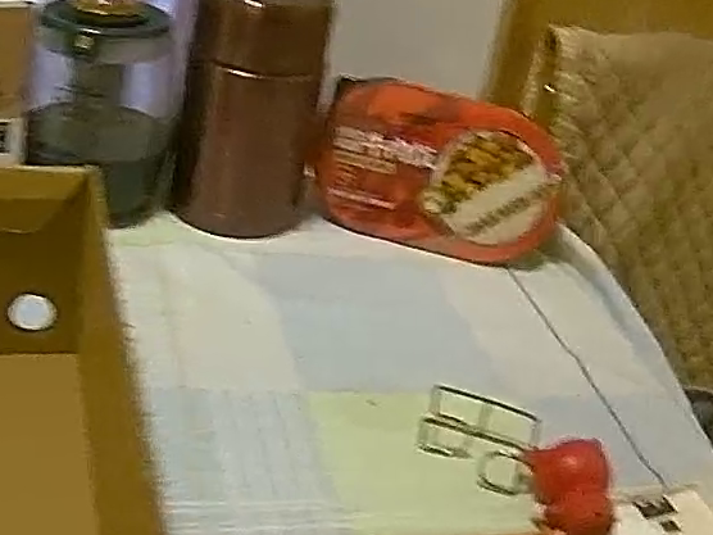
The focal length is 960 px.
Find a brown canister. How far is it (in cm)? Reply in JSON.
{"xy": [259, 116], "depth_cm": 71.3}
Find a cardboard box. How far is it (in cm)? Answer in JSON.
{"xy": [125, 379], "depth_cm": 39.5}
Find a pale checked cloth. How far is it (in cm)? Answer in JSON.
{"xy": [330, 379], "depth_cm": 62.4}
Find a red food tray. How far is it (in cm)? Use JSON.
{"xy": [439, 173], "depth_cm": 76.5}
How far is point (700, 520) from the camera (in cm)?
55.3
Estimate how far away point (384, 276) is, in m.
0.74
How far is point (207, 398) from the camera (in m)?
0.59
